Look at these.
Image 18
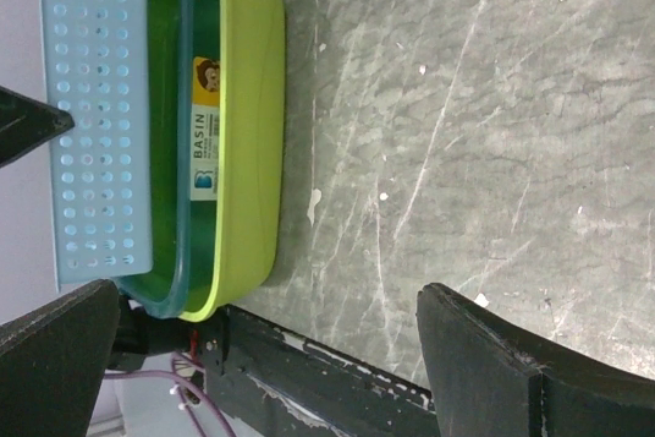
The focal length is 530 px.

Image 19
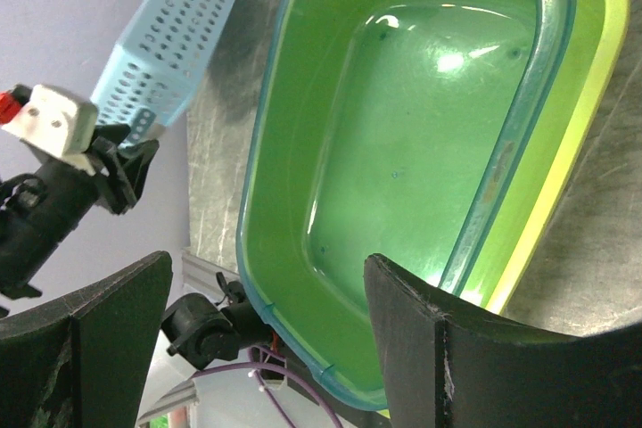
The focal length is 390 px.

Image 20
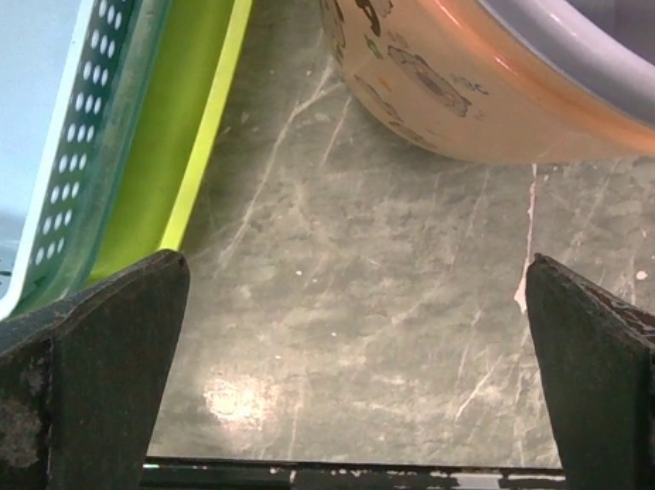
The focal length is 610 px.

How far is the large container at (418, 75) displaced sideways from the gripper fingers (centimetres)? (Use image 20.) Something like 1.9 cm to the right.
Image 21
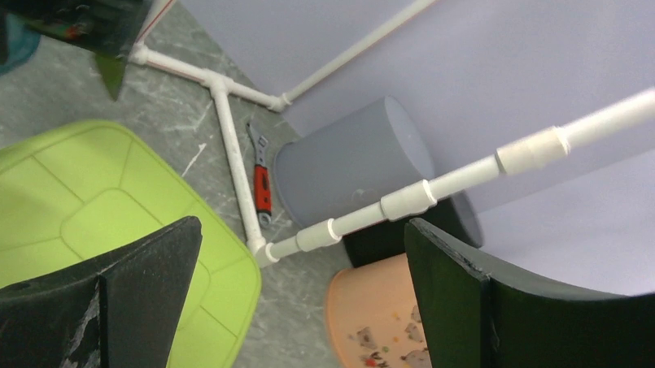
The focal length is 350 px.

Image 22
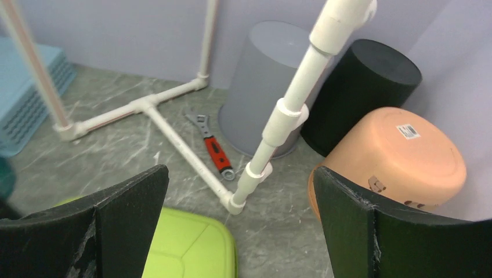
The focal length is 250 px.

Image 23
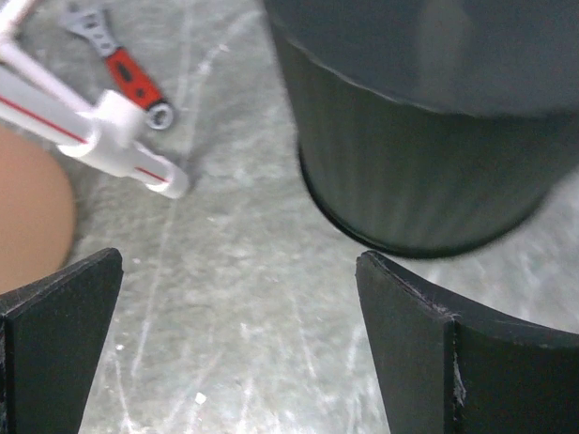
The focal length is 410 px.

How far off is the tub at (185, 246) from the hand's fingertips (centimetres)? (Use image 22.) Approximately 32.2 cm.
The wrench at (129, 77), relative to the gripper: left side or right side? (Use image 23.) Left, as far as I can tell.
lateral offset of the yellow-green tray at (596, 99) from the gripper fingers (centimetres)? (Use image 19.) Should be 16.3 cm to the right.
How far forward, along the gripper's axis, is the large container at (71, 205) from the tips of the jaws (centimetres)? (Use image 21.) Approximately 11.6 cm.
